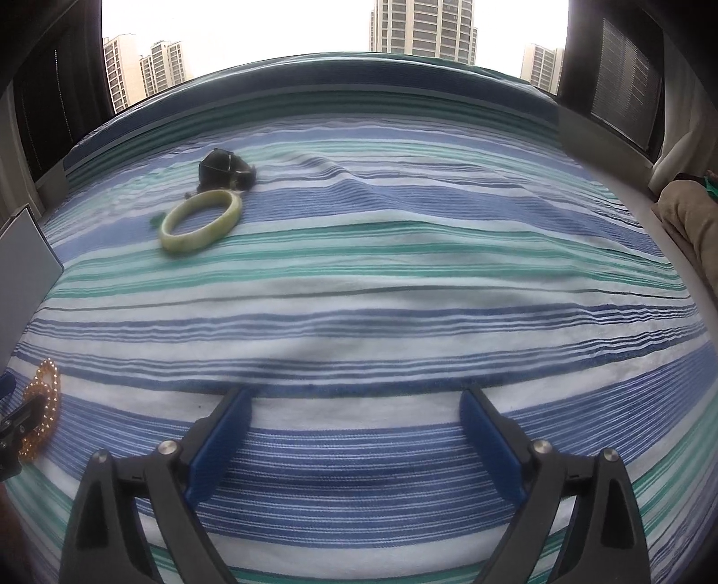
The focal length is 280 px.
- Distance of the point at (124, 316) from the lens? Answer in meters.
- Somewhere near 0.138m.
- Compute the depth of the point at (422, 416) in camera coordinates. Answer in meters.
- The depth is 0.106m.
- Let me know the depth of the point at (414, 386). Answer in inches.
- About 4.5in.
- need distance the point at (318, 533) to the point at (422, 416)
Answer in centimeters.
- roughly 6.4cm
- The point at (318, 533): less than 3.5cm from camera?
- Nope.
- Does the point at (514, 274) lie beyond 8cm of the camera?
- Yep.
